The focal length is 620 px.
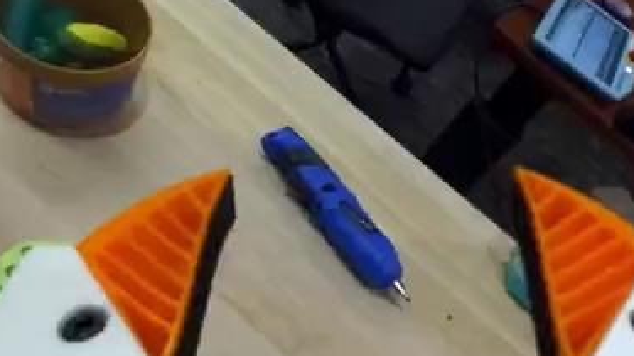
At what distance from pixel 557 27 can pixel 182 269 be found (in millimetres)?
1132

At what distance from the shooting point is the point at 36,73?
1.736 ft

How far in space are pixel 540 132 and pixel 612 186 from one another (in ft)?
1.05

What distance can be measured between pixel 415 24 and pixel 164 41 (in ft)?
3.03

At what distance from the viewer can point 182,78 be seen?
2.237 feet

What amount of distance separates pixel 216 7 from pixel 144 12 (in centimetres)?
19.4

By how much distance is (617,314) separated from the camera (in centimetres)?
11.7

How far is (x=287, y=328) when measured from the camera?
0.56m

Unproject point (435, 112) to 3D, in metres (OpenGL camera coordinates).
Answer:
(0.396, 0.220, -2.029)

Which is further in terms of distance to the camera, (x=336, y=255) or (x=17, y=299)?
(x=336, y=255)

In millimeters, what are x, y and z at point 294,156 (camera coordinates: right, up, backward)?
(-23, 22, -625)

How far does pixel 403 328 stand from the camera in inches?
23.92

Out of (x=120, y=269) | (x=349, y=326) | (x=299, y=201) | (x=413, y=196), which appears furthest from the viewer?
(x=413, y=196)

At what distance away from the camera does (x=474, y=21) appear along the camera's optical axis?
239.0 cm

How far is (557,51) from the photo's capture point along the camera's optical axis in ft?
3.53

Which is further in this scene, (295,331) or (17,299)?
(295,331)

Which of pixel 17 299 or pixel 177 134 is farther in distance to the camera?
pixel 177 134

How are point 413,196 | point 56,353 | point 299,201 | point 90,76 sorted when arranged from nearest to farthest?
point 56,353 < point 90,76 < point 299,201 < point 413,196

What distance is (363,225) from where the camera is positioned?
0.60m

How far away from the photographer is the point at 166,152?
0.62 m

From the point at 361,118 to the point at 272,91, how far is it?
114 millimetres

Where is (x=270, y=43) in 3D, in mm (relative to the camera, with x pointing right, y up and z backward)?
(-57, 168, -766)

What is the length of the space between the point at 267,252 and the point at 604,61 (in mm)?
834
